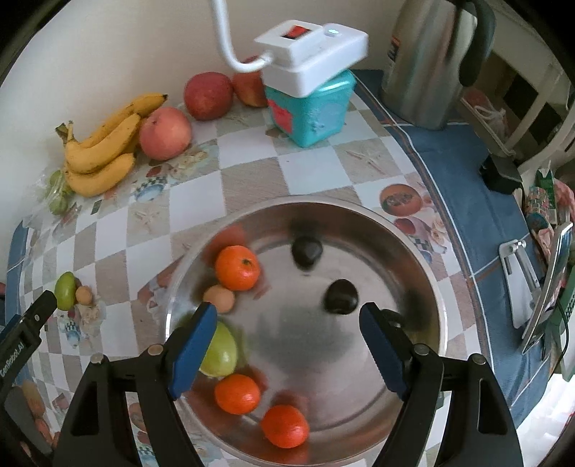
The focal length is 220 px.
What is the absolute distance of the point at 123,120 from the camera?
0.20 m

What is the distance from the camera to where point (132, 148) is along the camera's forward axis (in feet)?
0.77

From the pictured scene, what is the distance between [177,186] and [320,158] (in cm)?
16.6

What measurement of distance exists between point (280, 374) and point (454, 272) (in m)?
0.20

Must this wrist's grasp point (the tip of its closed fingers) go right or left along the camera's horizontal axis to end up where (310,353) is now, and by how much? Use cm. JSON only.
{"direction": "right", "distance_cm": 1.9}

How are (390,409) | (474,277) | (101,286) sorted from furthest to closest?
(101,286) → (474,277) → (390,409)

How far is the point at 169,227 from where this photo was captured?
0.21m

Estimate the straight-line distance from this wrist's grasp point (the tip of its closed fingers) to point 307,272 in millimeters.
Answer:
64

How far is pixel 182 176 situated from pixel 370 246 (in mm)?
218

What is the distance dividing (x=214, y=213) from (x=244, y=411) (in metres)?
0.18

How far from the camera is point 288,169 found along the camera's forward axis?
0.23 m

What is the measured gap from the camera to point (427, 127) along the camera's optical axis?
24.0cm

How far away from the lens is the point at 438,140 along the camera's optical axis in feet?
0.77

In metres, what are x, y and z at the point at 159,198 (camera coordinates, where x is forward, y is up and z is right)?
(0.225, 0.057, -0.150)

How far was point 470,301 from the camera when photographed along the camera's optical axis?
16.6 centimetres

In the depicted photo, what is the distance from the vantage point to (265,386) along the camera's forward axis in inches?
6.34

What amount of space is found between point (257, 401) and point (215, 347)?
5.5 centimetres

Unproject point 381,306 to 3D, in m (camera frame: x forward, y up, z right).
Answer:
(0.174, -0.052, 0.082)

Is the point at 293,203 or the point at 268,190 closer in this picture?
the point at 293,203

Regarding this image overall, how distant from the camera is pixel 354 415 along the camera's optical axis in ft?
0.47

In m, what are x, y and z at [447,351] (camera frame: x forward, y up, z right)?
(0.154, -0.101, 0.156)

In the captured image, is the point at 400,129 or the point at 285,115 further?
the point at 400,129

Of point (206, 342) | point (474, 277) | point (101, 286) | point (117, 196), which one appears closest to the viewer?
point (206, 342)

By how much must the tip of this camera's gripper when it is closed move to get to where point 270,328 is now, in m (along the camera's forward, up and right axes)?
(0.048, -0.033, -0.015)

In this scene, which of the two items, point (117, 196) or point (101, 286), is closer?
point (101, 286)

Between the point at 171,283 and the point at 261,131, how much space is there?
0.20 meters

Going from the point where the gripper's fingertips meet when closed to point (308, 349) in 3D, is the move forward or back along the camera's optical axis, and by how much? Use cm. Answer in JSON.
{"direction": "forward", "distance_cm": 4.0}
